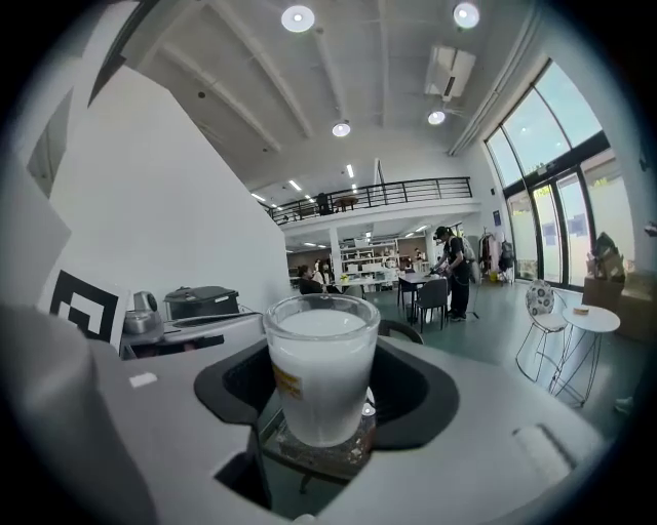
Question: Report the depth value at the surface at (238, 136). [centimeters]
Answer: Around 373.8 centimeters.

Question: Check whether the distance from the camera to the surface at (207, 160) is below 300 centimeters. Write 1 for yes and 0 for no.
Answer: 1

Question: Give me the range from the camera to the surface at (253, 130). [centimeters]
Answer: Maybe 367.9 centimeters.

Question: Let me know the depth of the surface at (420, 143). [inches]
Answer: Looks like 162.5 inches.

